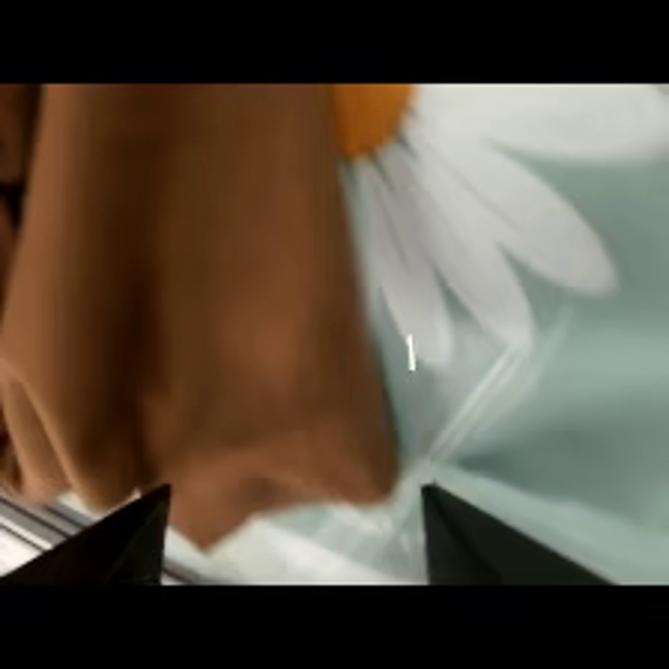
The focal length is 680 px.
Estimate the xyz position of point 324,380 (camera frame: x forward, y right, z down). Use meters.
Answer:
(0.184, 0.009, 0.002)

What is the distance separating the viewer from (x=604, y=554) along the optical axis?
0.168m

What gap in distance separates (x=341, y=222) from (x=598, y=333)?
62 millimetres

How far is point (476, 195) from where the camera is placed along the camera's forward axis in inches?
5.48

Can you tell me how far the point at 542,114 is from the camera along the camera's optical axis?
0.406ft

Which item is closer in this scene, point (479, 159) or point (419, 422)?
point (479, 159)

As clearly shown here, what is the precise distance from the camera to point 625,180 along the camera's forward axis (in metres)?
0.121

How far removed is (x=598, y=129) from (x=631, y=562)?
0.102 m

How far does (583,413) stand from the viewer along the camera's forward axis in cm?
15.1

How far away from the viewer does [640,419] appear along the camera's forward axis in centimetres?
14.3

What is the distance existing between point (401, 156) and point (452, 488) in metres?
0.092

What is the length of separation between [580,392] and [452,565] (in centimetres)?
5.5

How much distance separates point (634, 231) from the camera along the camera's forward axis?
0.124 m

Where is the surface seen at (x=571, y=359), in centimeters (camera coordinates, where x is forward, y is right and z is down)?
(14.6, 6.0, -0.3)

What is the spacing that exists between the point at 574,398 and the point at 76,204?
0.425 ft

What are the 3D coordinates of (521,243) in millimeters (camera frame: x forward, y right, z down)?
(139, 47, -26)

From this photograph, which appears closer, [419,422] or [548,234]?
[548,234]

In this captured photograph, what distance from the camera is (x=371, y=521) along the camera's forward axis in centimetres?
22.0

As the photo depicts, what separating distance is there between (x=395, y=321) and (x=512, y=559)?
0.202ft

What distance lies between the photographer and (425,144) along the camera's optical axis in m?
0.140
